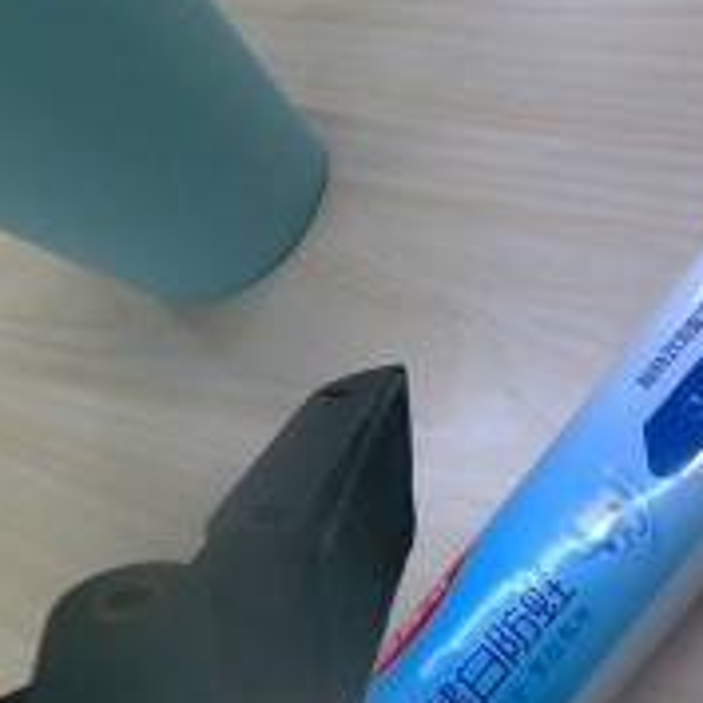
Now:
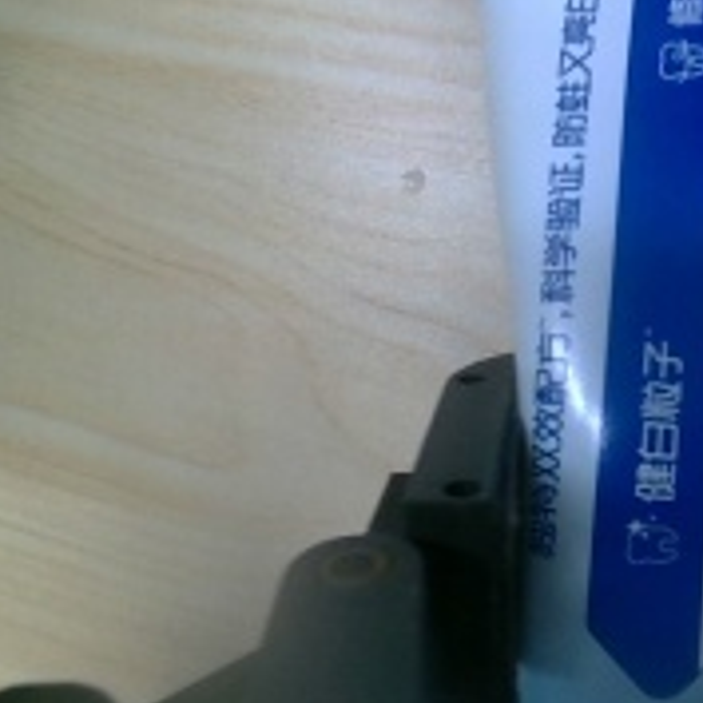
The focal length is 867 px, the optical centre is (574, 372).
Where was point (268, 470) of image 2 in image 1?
[464, 425]
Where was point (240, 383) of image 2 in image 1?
[455, 372]
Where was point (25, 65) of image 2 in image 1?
[357, 198]
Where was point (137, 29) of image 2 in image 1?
[429, 180]
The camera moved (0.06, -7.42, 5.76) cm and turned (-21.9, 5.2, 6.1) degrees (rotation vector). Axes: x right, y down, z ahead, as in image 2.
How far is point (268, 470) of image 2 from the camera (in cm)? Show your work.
Match in image 1: (464, 425)
Lens distortion: small
With the camera's turn undone = (464, 425) rotated by (21.9, -5.2, -6.1) degrees = (363, 99)
Disparity in y = 99 - 470 = -371 px
Pixels from centre = 99 - 372 = -273 px
Depth = (focal length * move down - pixels from centre * move ahead) / disparity = (867 * (-7.42) - (-273) * 5.76) / (-371) = (-6433.14 - (-1572.48)) / (-371) = -4860.66 / (-371) = 13.1 cm
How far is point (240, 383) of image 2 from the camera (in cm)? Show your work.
Match in image 1: (455, 372)
Lens distortion: small
With the camera's turn undone = (455, 372) rotated by (21.9, -5.2, -6.1) degrees = (342, 40)
Disparity in y = 40 - 383 = -343 px
Pixels from centre = 40 - 372 = -332 px
Depth = (focal length * move down - pixels from centre * move ahead) / disparity = (867 * (-7.42) - (-332) * 5.76) / (-343) = (-6433.14 - (-1912.32)) / (-343) = -4520.82 / (-343) = 13.2 cm
